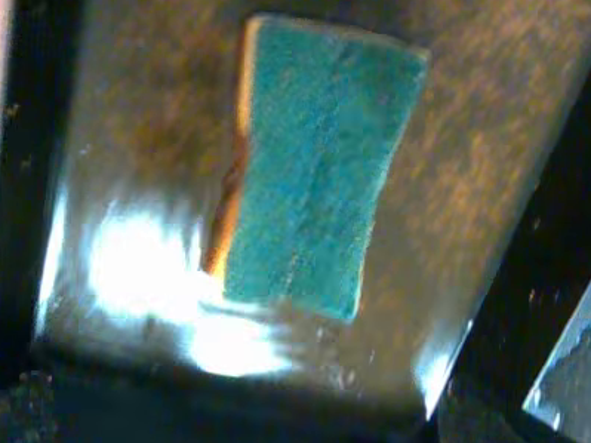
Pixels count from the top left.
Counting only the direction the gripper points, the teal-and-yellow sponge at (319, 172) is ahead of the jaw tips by 68 mm.
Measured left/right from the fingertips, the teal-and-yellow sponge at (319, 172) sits 22 mm right.
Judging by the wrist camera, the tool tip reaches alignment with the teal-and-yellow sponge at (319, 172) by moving up.
